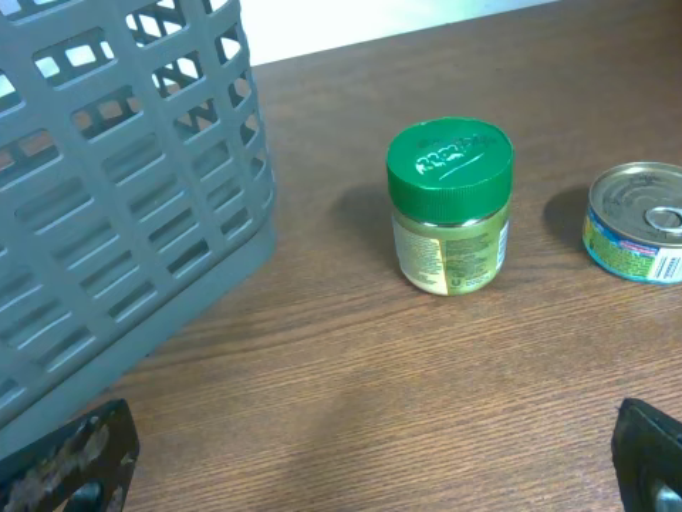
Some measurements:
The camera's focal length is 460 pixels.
<question>Along the viewing direction, how far away is pixel (100, 177) in centimeters? Leave out the unit.</question>
<answer>21.5</answer>
<question>What's the camera depth reading for pixel (97, 185) in centimeters? Leave out the unit.</question>
<answer>21.6</answer>
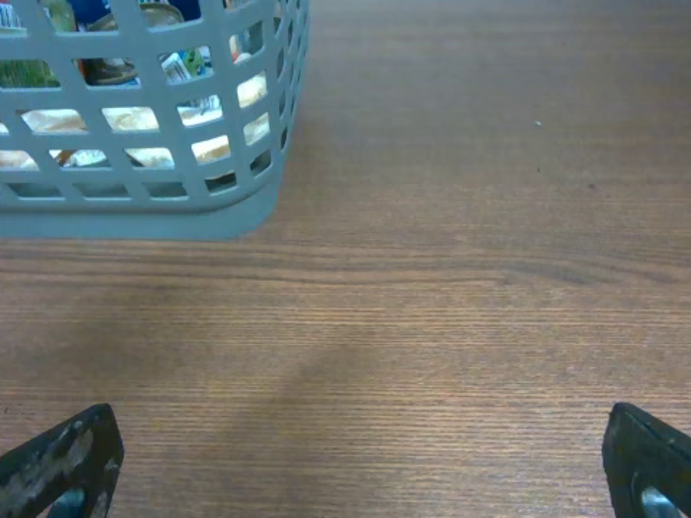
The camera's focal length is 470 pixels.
<question>Along the viewing direction, how far away is pixel (278, 32) in centimeters? Leave out the unit.</question>
<answer>22.7</answer>
<question>What's the camera depth reading for pixel (117, 222) in centimeters? Leave out the unit.</question>
<answer>29.2</answer>
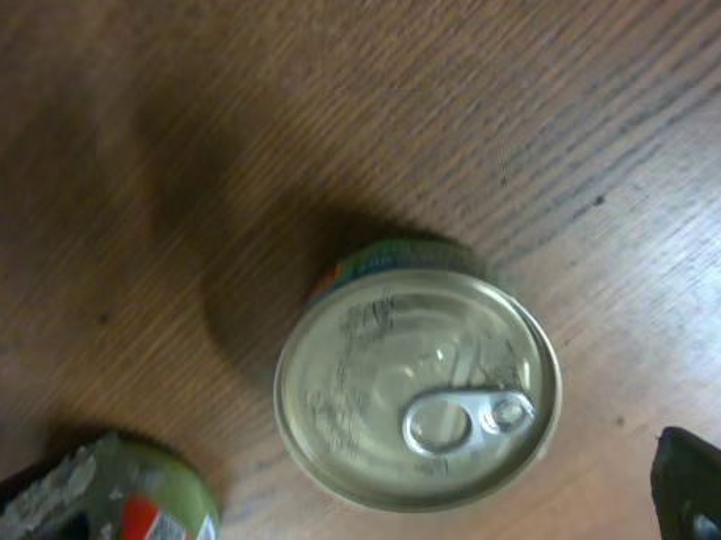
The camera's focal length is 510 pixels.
<question>Along the viewing direction, how far away is pixel (599, 325) in centimeters? Leave out the unit.</question>
<answer>16.3</answer>
<question>What's the camera depth reading for pixel (170, 358) in centimeters? Leave out the unit.</question>
<answer>17.4</answer>
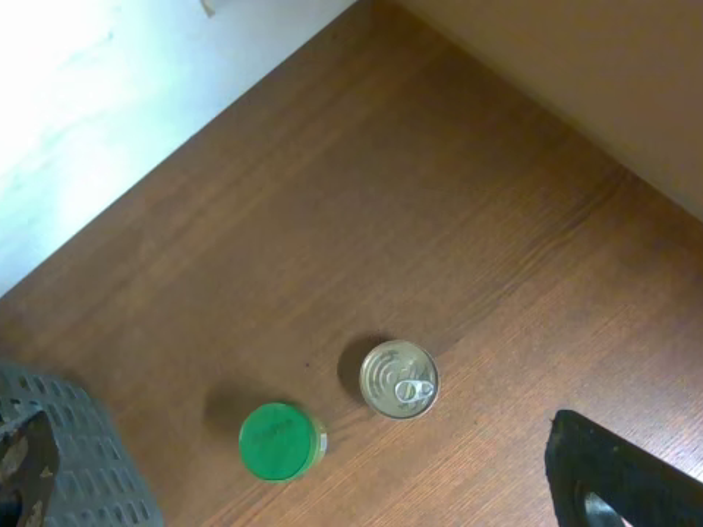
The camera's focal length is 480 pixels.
<question>Along the viewing direction, how far away is pixel (169, 236) in centimeters? Leave out the unit.</question>
<answer>57.9</answer>
<question>What's the camera depth reading for pixel (527, 28) in centimeters? Leave out the unit.</question>
<answer>50.5</answer>
